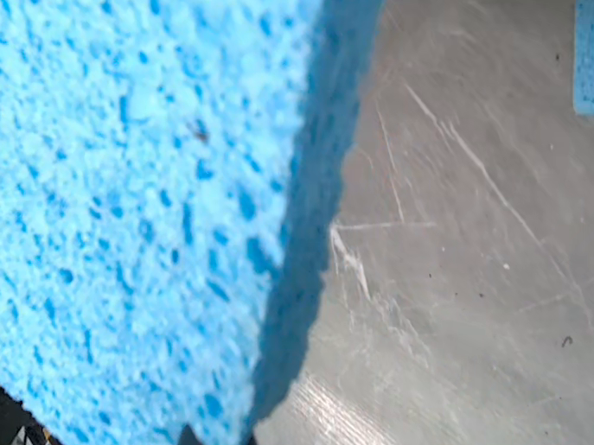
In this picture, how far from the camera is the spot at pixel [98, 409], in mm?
I'd say 101 mm.
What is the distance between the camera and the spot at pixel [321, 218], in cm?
8 cm, roughly.
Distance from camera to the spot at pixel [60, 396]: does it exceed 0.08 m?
yes
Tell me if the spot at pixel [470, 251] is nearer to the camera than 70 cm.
yes
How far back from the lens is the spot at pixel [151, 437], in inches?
Roughly 4 in from the viewpoint.
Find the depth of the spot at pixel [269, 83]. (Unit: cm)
About 6 cm.
